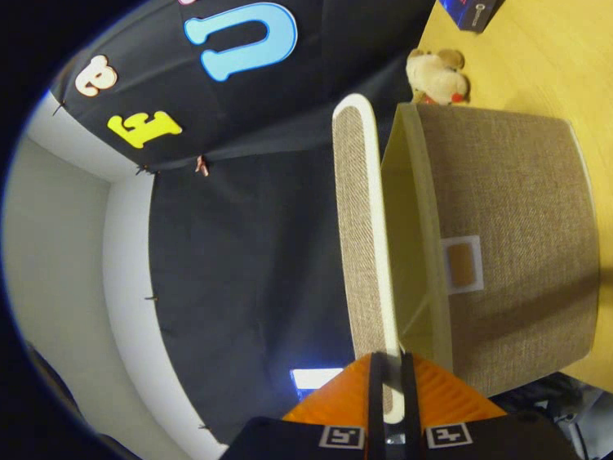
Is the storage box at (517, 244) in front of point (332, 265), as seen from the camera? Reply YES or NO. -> YES
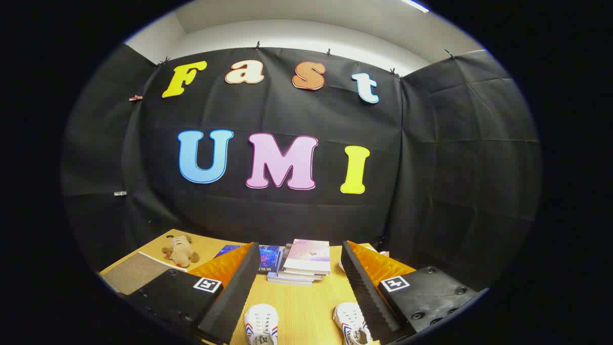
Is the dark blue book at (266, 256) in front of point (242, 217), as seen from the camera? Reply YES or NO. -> YES
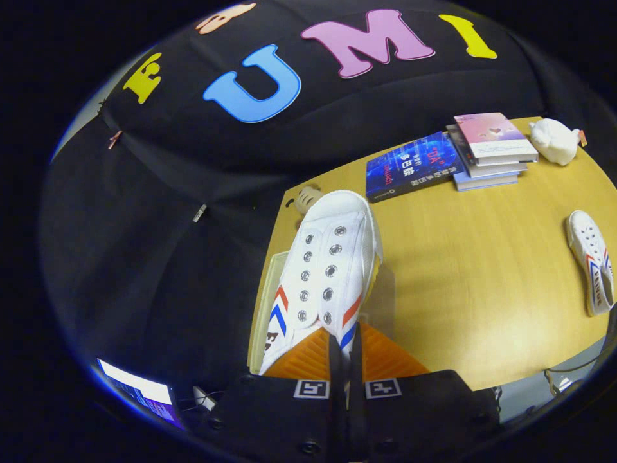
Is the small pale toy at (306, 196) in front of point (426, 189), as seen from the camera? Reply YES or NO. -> NO
